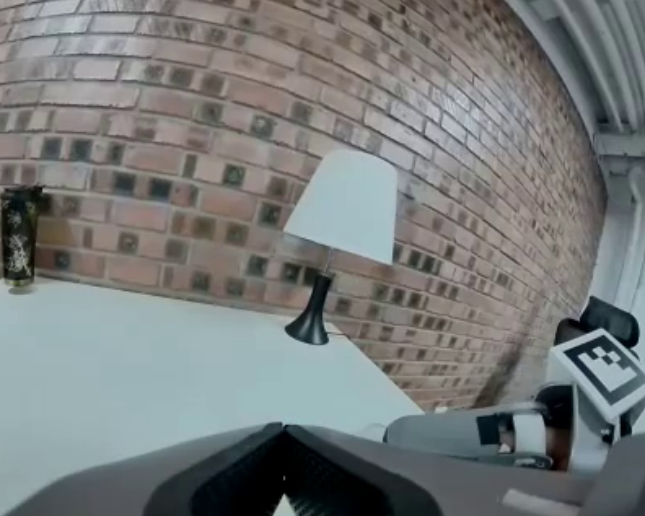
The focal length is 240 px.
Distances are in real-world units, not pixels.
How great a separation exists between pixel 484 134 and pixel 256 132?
787 millimetres

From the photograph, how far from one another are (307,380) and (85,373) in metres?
0.301

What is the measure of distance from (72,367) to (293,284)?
0.476 metres

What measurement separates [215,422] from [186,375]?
8.8 centimetres

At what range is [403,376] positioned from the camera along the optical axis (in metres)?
0.827

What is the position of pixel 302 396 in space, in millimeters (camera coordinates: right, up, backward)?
(-23, -185, -295)

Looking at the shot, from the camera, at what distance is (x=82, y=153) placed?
363 millimetres

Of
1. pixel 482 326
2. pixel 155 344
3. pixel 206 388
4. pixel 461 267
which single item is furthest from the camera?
pixel 482 326

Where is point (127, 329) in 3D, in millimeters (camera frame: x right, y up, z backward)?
(-304, -102, -300)

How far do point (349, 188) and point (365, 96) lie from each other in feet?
1.174

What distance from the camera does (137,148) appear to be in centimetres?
41.4

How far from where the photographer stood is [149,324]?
0.339 m

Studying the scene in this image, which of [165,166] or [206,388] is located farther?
[165,166]

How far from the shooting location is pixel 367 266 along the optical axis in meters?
0.675

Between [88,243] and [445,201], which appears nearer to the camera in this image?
[88,243]

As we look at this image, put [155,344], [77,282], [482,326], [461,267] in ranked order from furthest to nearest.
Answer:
[482,326], [461,267], [77,282], [155,344]

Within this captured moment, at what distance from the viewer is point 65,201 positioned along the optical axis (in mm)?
358

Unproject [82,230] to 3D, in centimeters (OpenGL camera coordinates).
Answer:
(-49.7, 8.5, -38.1)

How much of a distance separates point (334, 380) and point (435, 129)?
745 millimetres

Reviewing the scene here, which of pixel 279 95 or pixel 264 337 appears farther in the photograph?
pixel 279 95

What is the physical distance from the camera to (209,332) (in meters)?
0.387

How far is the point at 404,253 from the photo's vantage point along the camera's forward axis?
0.721 m

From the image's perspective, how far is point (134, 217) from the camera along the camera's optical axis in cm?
42.8
